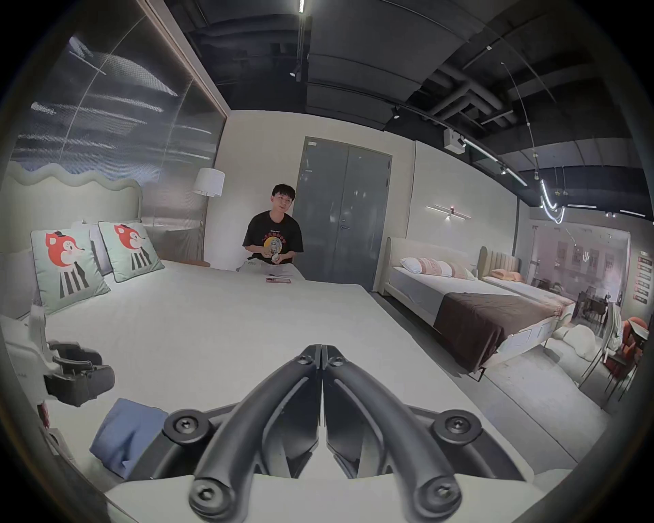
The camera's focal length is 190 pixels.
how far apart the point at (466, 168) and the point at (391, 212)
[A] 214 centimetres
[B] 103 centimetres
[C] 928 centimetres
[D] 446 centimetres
A

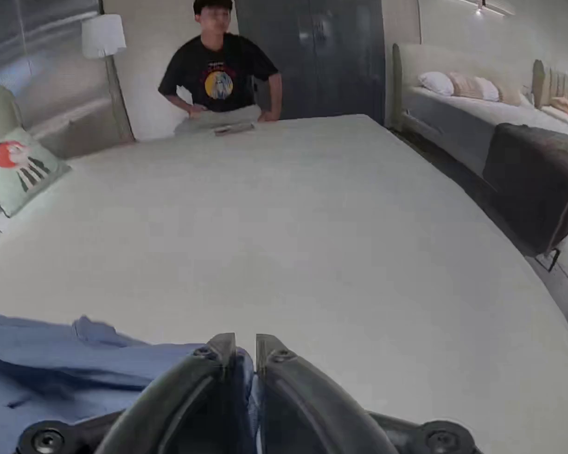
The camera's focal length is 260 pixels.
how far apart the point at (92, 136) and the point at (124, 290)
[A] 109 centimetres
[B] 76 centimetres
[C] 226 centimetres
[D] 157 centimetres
C

